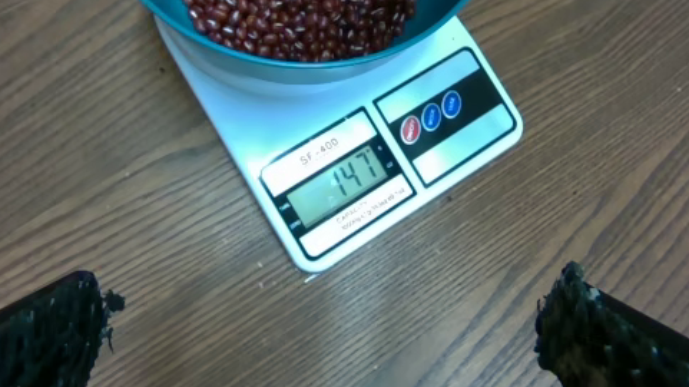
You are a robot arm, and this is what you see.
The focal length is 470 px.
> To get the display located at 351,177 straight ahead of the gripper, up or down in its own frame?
down
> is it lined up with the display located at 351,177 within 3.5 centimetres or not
no
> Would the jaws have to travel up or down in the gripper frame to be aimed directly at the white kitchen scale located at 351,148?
down
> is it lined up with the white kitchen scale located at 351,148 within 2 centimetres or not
no
